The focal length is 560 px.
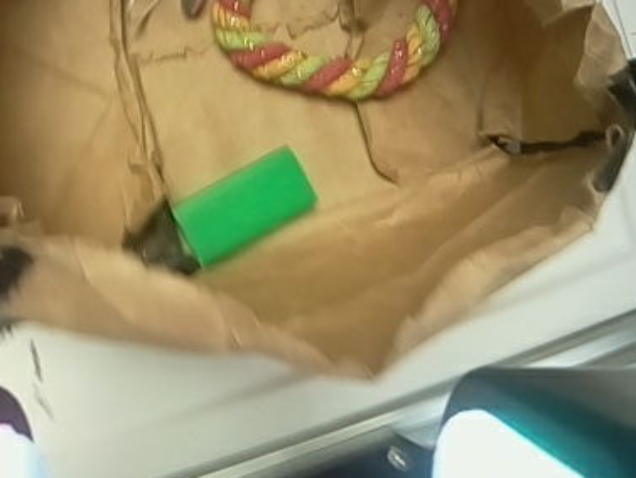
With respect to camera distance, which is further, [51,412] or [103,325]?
[51,412]

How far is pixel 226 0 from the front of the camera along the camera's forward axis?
243 mm

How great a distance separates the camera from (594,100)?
17.5cm

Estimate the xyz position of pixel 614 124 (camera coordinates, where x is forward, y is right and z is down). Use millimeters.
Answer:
(167, 84, -32)

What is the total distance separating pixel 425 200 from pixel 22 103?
192 millimetres

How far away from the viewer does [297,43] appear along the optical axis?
0.873 feet

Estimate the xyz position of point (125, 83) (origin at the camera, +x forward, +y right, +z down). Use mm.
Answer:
(243, -87, -71)

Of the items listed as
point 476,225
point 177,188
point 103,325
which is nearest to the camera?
point 103,325

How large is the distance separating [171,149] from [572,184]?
6.46 inches

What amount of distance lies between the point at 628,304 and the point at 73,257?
0.898 ft

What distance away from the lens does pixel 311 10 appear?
26.7cm

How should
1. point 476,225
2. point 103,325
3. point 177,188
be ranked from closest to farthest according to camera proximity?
point 103,325 → point 476,225 → point 177,188

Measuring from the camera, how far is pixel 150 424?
0.259 metres

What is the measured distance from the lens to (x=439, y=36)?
0.254 metres

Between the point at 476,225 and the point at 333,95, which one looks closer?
the point at 476,225

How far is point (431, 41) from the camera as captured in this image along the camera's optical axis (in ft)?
0.831

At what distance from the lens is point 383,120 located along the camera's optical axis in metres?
0.271

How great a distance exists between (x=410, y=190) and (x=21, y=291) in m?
0.189

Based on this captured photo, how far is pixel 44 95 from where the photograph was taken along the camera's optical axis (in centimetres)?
23.7

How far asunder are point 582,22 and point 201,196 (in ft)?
0.512

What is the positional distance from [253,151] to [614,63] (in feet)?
0.488

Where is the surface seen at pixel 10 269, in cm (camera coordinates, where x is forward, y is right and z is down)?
(13.3, -7.9, 0.8)
